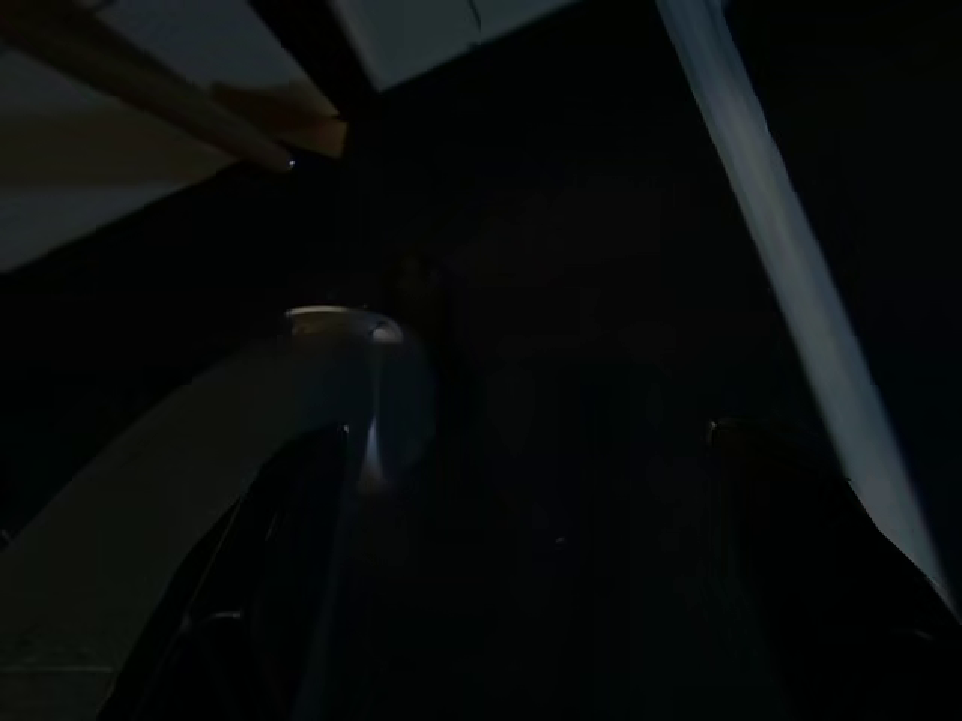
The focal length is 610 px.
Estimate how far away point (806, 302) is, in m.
0.658
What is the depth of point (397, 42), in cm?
64.0
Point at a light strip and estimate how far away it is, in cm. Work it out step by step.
Location: (767, 256)
Opposite edges: (783, 313), (837, 291)
Size in pixels = √((837 - 783)² + (313 - 291)²) = 58 px
Physical size ≈ 6.2 cm
Distance = focal length · physical size / size in pixels = 610 · 6.2 / 58 = 65.2 cm
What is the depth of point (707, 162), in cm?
64.7
